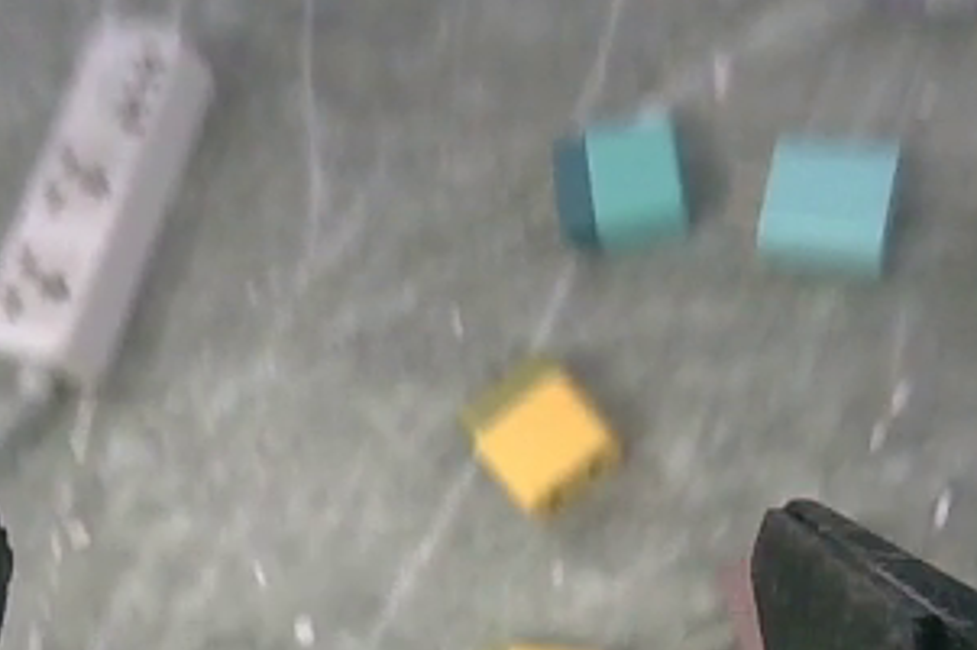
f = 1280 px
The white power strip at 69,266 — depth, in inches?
20.8
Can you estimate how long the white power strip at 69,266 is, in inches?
6.3
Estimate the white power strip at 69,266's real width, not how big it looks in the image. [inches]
2.4
